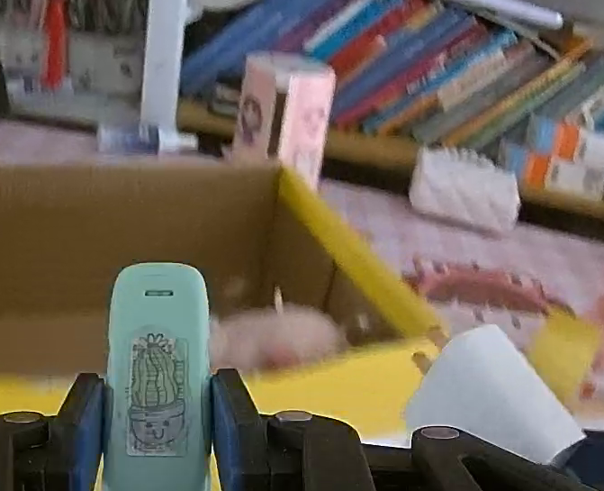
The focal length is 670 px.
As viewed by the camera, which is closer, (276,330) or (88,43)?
(276,330)

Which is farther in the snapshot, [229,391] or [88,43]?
[88,43]

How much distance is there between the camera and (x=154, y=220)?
0.453m

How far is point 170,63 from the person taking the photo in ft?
2.452

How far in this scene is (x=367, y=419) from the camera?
1.053ft

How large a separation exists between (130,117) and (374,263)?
1.896 feet

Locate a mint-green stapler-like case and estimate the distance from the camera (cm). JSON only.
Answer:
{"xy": [159, 397], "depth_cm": 12.3}

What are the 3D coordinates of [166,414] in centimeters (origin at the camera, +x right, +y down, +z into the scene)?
(-2.5, 3.2, 12.2)

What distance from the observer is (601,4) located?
2.825ft

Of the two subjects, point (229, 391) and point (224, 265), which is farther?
point (224, 265)

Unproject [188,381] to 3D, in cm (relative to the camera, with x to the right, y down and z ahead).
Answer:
(-2.1, 2.6, 12.6)

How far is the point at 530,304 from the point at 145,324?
1.772ft

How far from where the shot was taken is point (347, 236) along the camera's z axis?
399 millimetres

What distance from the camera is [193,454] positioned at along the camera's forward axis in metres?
0.119

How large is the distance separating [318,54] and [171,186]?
1.405 ft

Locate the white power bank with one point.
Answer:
(491,397)

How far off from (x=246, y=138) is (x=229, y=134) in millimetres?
217

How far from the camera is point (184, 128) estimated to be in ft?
2.621

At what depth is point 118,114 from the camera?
0.858 metres
